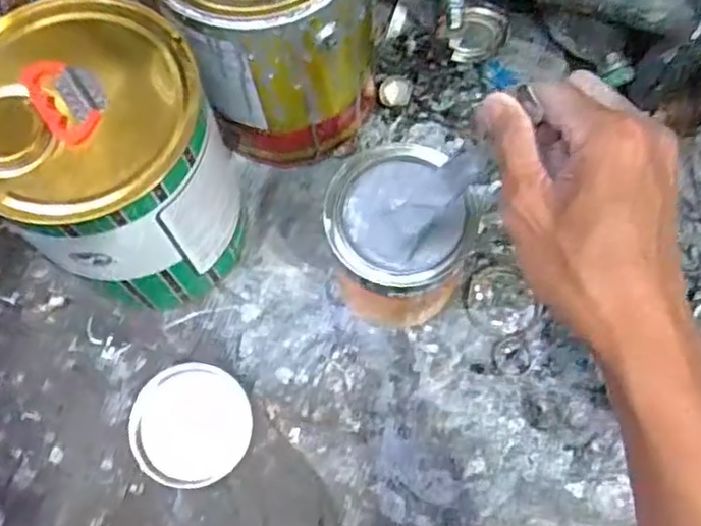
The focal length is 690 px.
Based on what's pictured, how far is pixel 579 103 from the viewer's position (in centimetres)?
30.8

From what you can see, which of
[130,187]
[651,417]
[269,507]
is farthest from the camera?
[269,507]

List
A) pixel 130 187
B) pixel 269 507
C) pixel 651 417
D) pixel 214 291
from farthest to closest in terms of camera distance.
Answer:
pixel 214 291 > pixel 269 507 > pixel 130 187 > pixel 651 417

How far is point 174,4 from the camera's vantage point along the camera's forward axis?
46.0cm

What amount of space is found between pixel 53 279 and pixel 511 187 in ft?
1.485

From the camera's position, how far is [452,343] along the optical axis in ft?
1.947

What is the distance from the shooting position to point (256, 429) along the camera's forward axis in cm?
55.4

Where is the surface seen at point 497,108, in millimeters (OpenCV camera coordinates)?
(72, -76, 340)

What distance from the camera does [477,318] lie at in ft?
1.966

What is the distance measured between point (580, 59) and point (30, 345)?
0.552 metres

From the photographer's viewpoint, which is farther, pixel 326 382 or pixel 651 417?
pixel 326 382

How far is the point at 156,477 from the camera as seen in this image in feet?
1.779

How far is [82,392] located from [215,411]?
4.51 inches

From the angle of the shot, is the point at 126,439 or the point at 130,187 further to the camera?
the point at 126,439

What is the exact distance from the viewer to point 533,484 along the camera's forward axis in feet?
1.816

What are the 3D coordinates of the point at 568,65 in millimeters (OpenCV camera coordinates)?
(206, -187, 658)

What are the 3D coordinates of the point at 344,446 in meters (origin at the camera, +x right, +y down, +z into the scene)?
(-0.005, 0.149, 0.560)

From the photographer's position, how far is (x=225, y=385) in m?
0.552

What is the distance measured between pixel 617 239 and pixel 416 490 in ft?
1.084

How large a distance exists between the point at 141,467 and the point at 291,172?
28.6 cm

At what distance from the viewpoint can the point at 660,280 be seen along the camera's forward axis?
0.287 meters

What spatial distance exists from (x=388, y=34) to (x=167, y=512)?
0.485m

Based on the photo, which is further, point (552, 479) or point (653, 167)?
point (552, 479)
